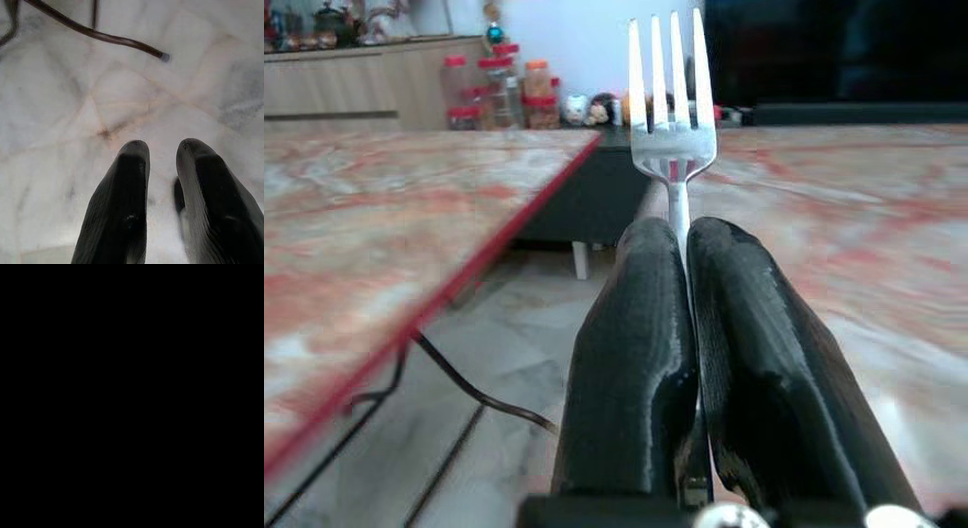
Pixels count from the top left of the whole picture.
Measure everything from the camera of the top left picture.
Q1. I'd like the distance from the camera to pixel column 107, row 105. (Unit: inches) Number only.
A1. 27.6

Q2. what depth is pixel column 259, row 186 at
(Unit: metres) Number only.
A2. 0.573

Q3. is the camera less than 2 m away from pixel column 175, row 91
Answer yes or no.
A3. Yes.

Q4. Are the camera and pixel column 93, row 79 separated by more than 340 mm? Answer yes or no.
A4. Yes.

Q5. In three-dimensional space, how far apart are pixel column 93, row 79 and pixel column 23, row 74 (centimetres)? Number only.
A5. 28.4

